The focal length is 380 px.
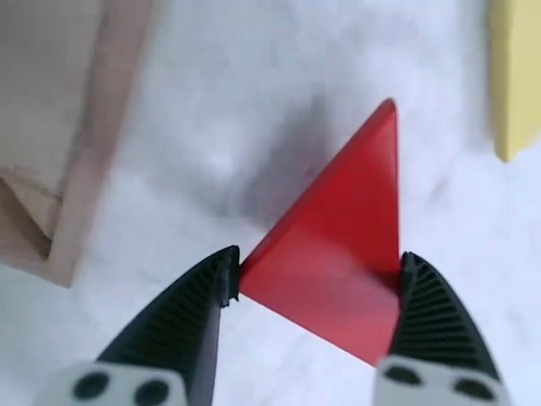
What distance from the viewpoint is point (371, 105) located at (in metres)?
0.11

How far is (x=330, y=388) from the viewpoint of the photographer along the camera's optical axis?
17.7cm

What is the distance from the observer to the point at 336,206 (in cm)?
10.5

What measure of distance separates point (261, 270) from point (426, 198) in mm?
58

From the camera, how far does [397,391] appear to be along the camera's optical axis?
0.07 meters

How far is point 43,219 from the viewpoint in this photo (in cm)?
13.6

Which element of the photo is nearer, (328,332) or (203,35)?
(203,35)

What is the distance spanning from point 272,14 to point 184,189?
6.2 centimetres

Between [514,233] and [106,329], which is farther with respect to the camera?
[106,329]

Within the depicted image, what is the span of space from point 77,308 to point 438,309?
0.473 feet

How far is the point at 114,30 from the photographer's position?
101 millimetres

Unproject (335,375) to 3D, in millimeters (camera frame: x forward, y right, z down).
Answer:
(172, 25, 78)

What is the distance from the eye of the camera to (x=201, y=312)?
0.312 ft

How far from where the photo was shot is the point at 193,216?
0.443 feet

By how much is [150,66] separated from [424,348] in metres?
0.10

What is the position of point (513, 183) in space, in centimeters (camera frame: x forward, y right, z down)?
(11.9, 7.3, -0.6)

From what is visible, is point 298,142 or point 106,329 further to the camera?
point 106,329
